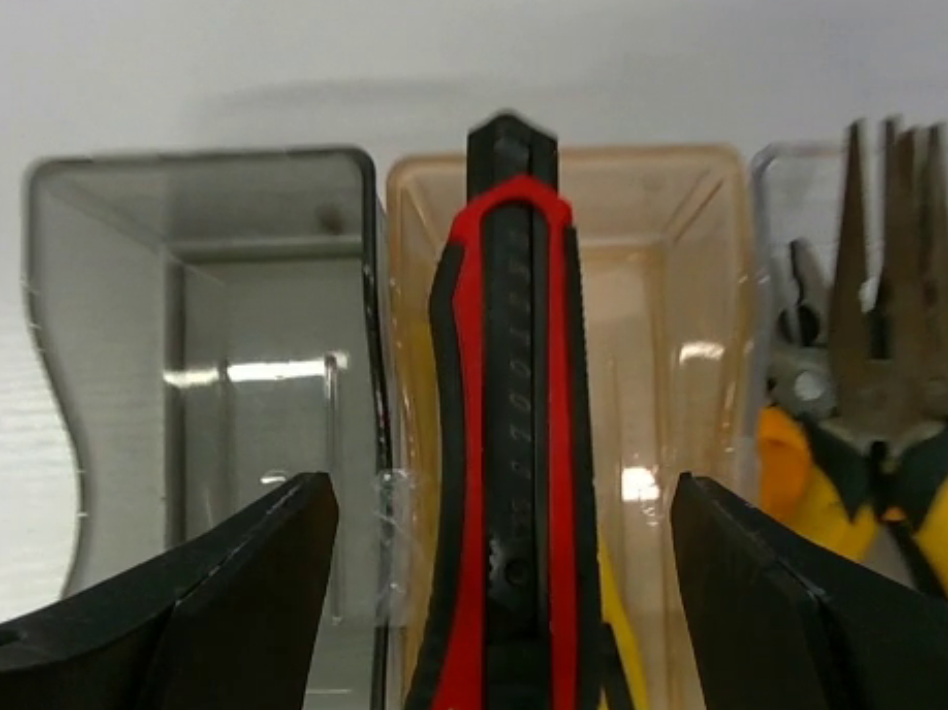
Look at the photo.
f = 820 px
Q: How far away from the viewer does the red-black utility knife sit, in centimeters? Number only.
A: 15.8
Q: How far should I advance the hand so its fingertips are level with the amber bin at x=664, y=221, in centimeters? Number only.
A: 9.8
Q: My fingers vs the red-black utility knife: how far apart, left to right, in centimeters? Number only. Positive means left.
A: -0.2
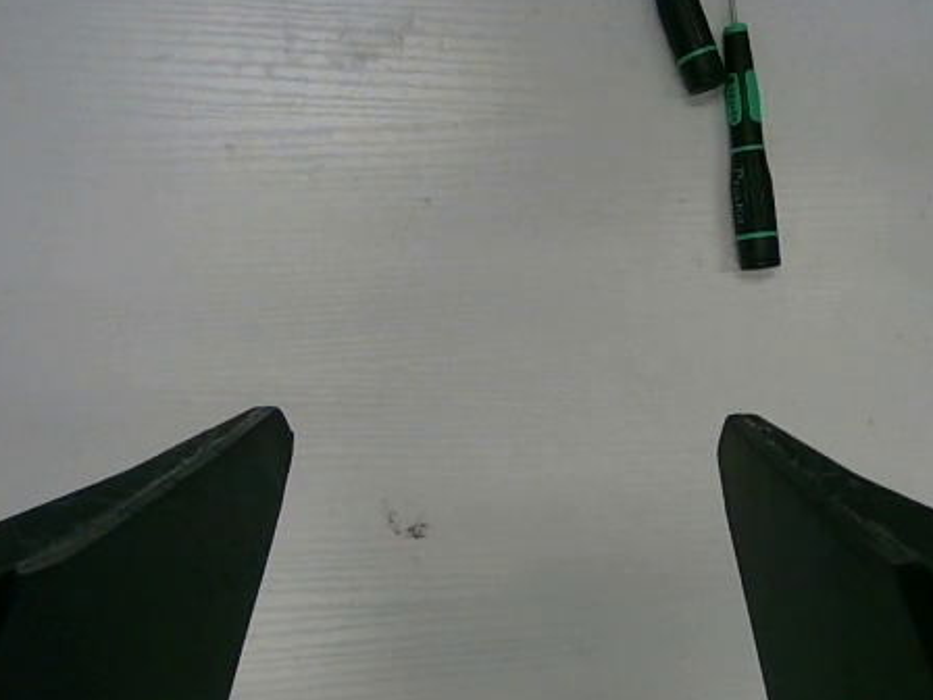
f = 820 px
Q: How far away from the viewer does the screwdriver at x=688, y=30 sit, in centimeters? Number only.
A: 31.1
Q: My fingers vs the screwdriver at x=688, y=30: how far apart, left to right, in centimeters? Number only. Count left as positive.
A: -6.4
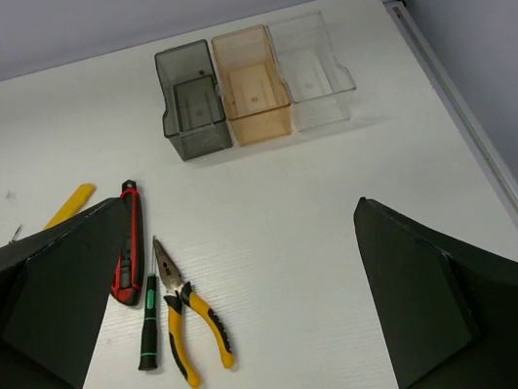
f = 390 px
Q: How far away from the viewer does the red utility knife sit, in centimeters? Number only.
A: 43.2
Q: My fingers vs the red utility knife: how far apart, left to right, in centimeters? Number only. Count left as positive.
A: 12.3
